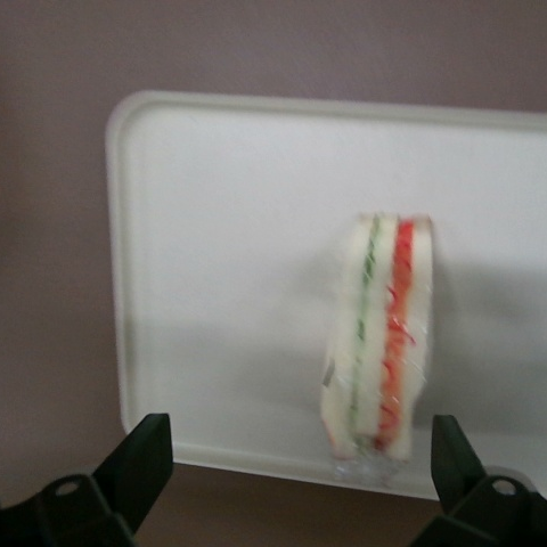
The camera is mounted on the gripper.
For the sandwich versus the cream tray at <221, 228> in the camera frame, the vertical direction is down.
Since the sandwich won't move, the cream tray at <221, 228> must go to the right in the image to meet it.
